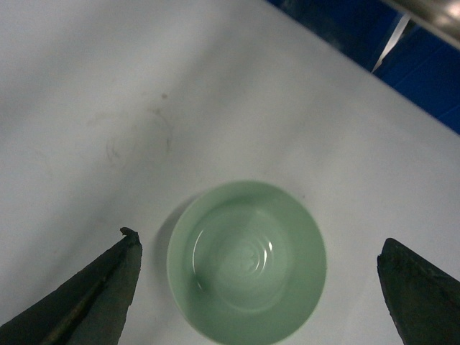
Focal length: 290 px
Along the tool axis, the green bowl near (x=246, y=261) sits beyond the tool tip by 0.106 metres.
